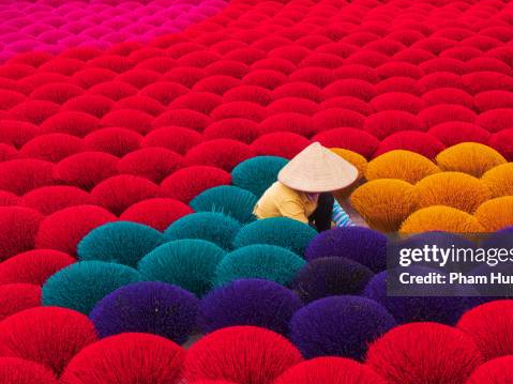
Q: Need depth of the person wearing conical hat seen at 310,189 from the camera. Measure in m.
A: 4.59 metres.
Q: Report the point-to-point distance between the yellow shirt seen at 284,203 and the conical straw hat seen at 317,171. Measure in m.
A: 0.25 metres.
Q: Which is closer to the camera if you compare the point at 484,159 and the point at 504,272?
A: The point at 504,272.
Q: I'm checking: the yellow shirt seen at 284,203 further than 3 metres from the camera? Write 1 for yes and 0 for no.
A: 1
